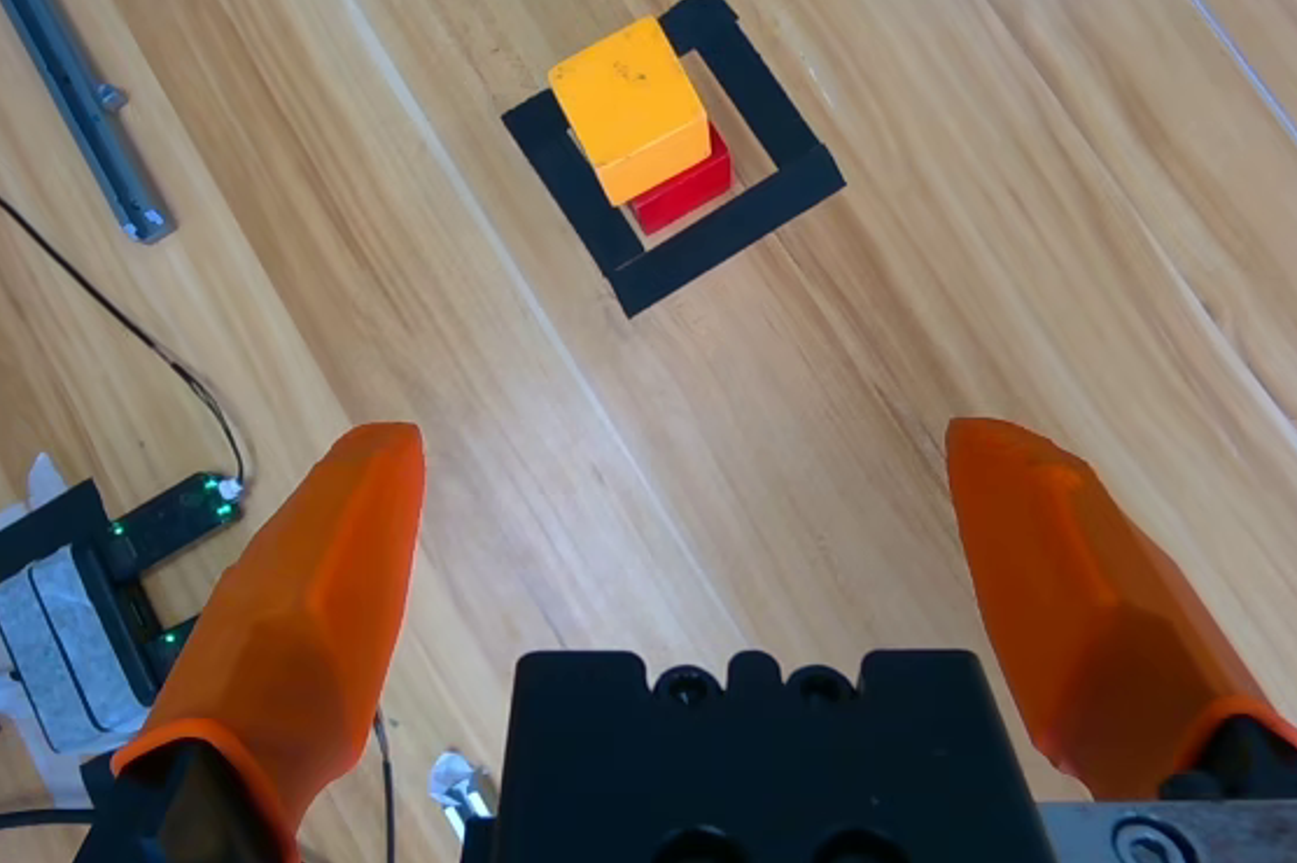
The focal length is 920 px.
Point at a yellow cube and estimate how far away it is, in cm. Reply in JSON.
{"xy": [635, 103], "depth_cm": 29.2}
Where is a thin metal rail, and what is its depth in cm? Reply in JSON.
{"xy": [45, 33], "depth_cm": 38.5}
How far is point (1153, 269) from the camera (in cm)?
35.0
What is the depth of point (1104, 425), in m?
0.347
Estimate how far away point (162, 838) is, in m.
0.073
